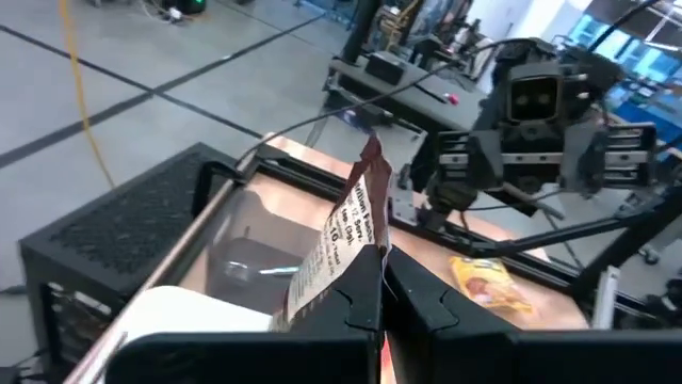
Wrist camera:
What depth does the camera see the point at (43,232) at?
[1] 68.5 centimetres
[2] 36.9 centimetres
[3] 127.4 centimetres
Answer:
1
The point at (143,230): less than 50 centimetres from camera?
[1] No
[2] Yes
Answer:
1
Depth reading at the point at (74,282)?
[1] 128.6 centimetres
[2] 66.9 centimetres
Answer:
2
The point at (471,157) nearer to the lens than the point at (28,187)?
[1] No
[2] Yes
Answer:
2
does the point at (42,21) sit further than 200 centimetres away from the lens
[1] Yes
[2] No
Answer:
1
